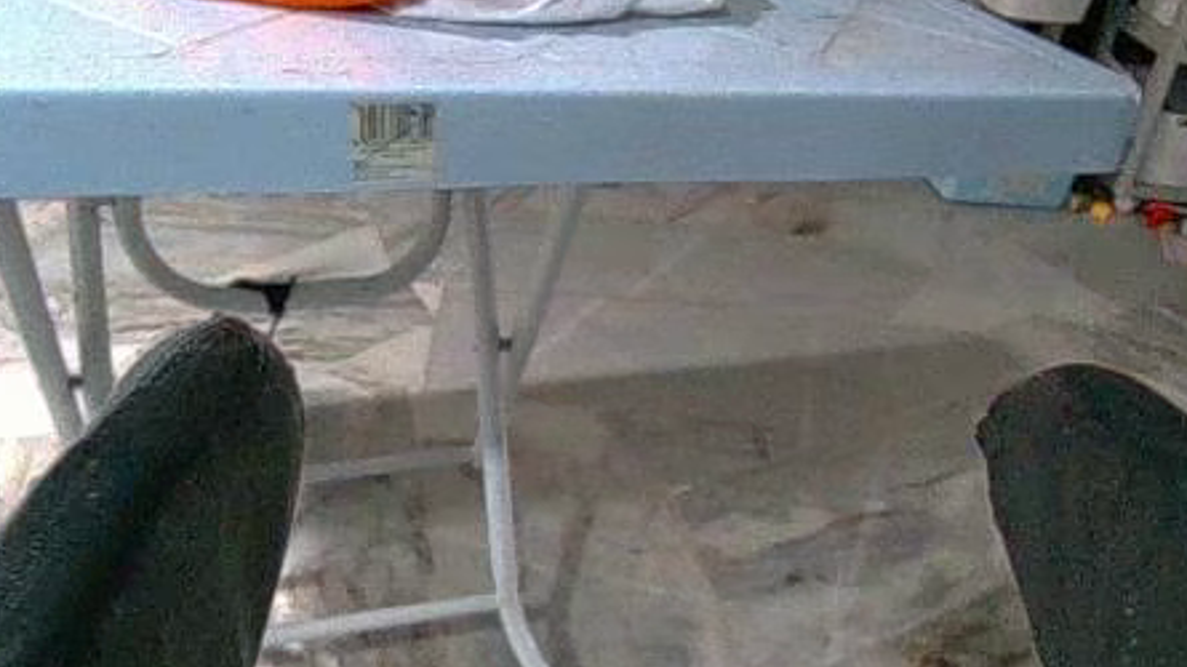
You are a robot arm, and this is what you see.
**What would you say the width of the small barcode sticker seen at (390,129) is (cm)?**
3.2cm

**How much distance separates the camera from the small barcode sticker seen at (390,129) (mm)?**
414mm

